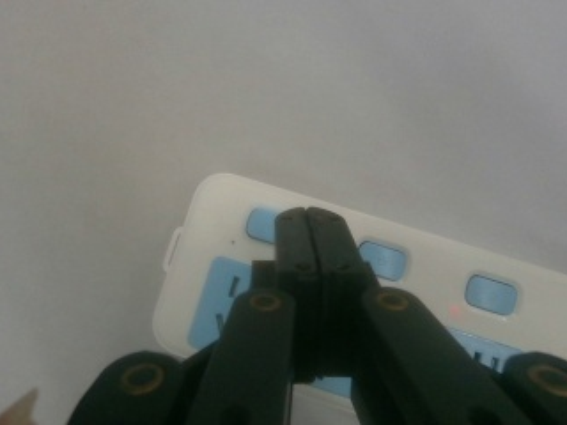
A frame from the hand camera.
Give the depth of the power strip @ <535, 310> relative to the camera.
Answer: 14.1 centimeters
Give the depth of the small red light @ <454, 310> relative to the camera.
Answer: 14.1 centimeters
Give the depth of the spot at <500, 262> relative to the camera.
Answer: 14.4 centimeters
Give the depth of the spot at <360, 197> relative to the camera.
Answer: 17.7 centimeters
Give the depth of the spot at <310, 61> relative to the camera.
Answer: 18.4 centimeters
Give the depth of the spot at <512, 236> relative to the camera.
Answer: 17.6 centimeters
